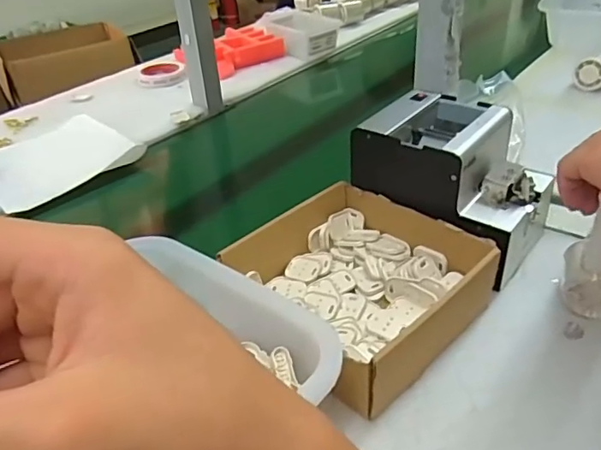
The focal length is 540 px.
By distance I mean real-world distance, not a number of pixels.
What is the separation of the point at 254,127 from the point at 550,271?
749mm

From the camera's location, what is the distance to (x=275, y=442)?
5.76 inches

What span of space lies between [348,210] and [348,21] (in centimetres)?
89.7

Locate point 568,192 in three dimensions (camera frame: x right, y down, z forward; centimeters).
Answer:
(21.1, -2.5, 42.2)

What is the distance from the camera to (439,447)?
41.1 centimetres

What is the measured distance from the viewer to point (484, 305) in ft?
1.717

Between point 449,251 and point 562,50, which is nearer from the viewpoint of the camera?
point 449,251

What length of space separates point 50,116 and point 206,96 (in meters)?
0.298

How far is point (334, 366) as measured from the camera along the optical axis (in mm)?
381

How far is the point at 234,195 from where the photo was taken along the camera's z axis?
1031 millimetres

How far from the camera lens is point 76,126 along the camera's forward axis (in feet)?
2.972

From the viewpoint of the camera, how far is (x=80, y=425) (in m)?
0.119

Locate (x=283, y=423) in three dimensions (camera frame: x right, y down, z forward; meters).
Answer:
(-0.005, 0.055, 0.150)

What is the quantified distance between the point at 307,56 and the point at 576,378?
88.4 cm

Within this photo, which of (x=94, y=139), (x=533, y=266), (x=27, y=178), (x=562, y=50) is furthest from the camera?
(x=562, y=50)

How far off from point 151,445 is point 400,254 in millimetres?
452

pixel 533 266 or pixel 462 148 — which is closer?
pixel 462 148

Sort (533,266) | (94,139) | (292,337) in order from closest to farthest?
1. (292,337)
2. (533,266)
3. (94,139)

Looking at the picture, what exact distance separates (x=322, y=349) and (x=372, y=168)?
239 millimetres

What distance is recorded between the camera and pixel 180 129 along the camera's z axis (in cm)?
93.0

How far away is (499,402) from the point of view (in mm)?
433

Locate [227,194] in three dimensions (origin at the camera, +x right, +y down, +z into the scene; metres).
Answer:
(-0.141, -0.058, 1.030)
